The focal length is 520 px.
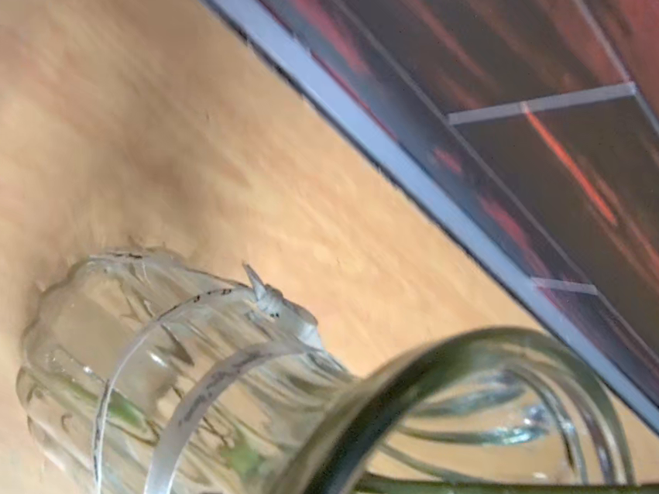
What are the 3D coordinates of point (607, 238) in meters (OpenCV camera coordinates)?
(0.183, -0.007, 0.392)

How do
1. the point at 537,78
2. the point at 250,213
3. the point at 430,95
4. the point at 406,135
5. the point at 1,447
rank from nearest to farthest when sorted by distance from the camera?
the point at 1,447
the point at 537,78
the point at 250,213
the point at 430,95
the point at 406,135

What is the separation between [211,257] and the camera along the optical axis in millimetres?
294

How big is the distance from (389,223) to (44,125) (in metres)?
0.242

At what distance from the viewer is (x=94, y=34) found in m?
0.244

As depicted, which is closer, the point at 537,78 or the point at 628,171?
the point at 537,78

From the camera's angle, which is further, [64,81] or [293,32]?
[293,32]

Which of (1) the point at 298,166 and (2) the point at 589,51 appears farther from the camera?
(1) the point at 298,166

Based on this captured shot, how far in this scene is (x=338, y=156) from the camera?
355mm

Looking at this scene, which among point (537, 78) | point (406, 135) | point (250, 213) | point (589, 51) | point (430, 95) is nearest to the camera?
point (589, 51)

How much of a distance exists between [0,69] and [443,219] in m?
0.322

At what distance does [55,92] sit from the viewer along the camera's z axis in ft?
0.765

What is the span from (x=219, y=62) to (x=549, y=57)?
0.555ft

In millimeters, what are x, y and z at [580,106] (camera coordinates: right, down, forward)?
(124, -68, 290)

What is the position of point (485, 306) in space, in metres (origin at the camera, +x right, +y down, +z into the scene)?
(0.125, 0.045, 0.468)

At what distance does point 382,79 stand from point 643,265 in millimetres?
221

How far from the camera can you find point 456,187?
0.415 metres

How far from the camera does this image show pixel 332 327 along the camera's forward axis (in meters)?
0.356

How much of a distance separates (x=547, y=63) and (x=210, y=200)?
0.184m

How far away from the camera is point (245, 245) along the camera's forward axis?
1.013ft

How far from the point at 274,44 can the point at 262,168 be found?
0.242ft

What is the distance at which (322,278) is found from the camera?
0.350m

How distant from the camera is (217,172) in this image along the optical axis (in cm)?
29.4
